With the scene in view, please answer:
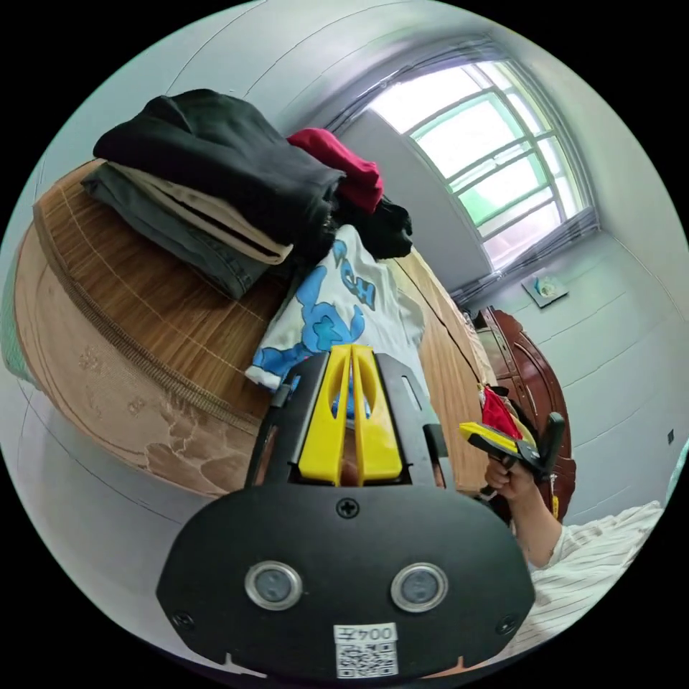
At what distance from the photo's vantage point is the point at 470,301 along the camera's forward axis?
9.046ft

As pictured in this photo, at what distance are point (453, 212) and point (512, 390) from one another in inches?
88.78

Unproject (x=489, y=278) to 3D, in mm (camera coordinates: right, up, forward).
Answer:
(2211, 1124, 2551)

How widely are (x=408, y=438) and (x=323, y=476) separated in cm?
3.4

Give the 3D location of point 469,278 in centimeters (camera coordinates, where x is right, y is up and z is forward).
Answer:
(188.5, 111.4, 265.4)

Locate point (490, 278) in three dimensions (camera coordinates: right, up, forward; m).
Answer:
(2.223, 1.124, 2.547)

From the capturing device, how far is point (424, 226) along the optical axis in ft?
7.300

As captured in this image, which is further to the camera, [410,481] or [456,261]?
[456,261]

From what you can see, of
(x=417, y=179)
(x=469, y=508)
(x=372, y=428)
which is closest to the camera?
(x=469, y=508)

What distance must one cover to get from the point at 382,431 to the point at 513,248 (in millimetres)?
3788

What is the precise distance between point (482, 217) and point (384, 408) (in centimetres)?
340.9

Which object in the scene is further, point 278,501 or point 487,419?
point 487,419

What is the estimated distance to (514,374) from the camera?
172.4 cm

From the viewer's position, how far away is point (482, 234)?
2.279 metres

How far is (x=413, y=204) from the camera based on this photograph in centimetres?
205.0

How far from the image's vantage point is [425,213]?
211.2 cm

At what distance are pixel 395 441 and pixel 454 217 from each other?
303.9 centimetres

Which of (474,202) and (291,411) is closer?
(291,411)

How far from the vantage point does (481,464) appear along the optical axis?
64.6cm

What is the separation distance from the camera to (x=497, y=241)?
2.298 metres

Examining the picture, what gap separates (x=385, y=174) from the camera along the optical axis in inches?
71.89

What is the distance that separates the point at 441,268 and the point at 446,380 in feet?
8.182

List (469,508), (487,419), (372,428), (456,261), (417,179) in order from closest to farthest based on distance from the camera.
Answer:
(469,508) < (372,428) < (487,419) < (417,179) < (456,261)
